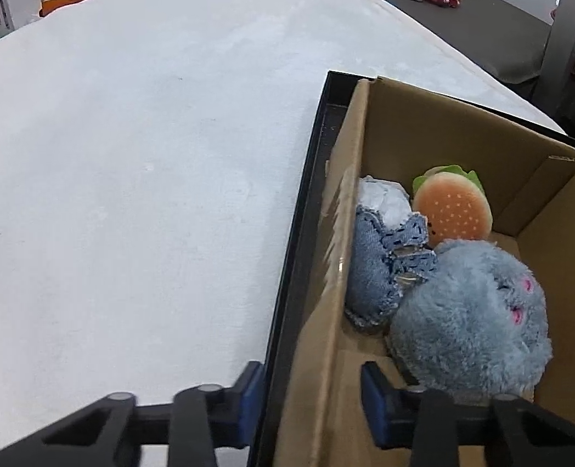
Query: Let me know the depth of the white cloth-covered table near 100,182. Use a full sentence.
Result: The white cloth-covered table near 100,182 has a depth from the camera of 0.284 m.
Query: Can you estimate how far the white cloth-covered table near 100,182 is from point 302,226? Use a full sentence.
Result: Point 302,226 and the white cloth-covered table near 100,182 are 0.156 m apart.
Query: Is the gap between the camera and point 534,42 smaller than 0.3 m?
Result: nope
Query: From the camera, how far is point 508,368? Tell me briefly.
Result: Looking through the camera, point 508,368 is about 0.155 m away.
Query: What's the 3D distance point 300,127 to point 89,57? Tell me briefly.
Result: Straight-line distance, point 300,127 to point 89,57: 0.261 m.
Query: In this picture, how far from the camera is point 300,127? Use a full sentence.
Result: The distance between the camera and point 300,127 comes out to 0.327 m.
Query: How far back from the lens is point 398,279? Tell me briefly.
Result: Point 398,279 has a depth from the camera of 0.197 m.
Query: Which one is more distant from the lens: point 89,57 or point 234,294? Tell me briefly.
Result: For point 89,57 versus point 234,294, the deeper object is point 89,57.
